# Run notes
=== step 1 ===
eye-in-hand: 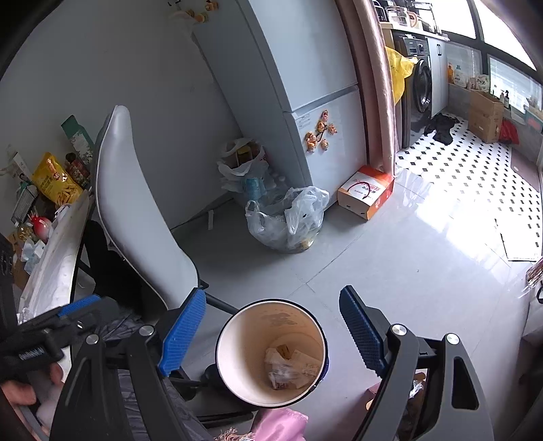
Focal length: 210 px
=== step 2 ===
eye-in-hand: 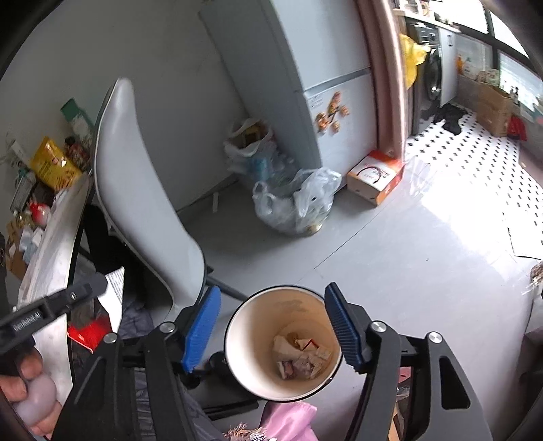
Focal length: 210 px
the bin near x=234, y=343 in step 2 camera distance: 0.403 m
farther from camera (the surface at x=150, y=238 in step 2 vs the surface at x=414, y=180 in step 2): The surface at x=414, y=180 in step 2
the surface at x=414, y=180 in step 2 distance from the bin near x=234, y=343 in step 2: 1.145 m
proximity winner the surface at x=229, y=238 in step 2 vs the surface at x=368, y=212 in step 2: The surface at x=368, y=212 in step 2
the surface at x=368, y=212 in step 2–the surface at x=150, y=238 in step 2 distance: 0.905 m
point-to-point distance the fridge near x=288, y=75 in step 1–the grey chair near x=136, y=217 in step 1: 0.638 m
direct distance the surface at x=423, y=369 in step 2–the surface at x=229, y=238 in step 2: 1.063 m
